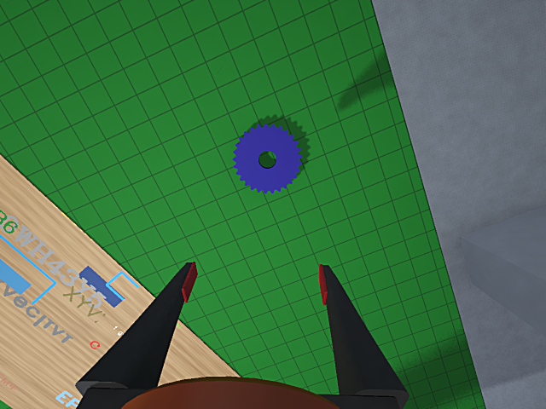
Depth estimate for the gear near (259, 145), please. A rough figure will do.

approx. 214 mm

What distance separates the spot at (359, 273) from the camera? A rough figure will do.

approx. 255 mm

Roughly how much farther back than the spot at (193, 295) is the spot at (455, 54)? A rough figure will do.

approx. 800 mm

Please tell me the depth of the spot at (59, 332) as seen from the camera. A rough figure will do.

approx. 268 mm

So how far is the gear near (259, 145) from the spot at (193, 295)? A rough figure will do.

approx. 163 mm

Between the spot at (6, 209) and the spot at (291, 374), which is at greater depth?

the spot at (291, 374)

what is distance between the spot at (6, 209) and the spot at (59, 332)
A rough figure will do.

approx. 135 mm

Not the pixel distance, the real one: how far is the spot at (291, 374) from the spot at (455, 54)? A rough figure will do.

approx. 1339 mm

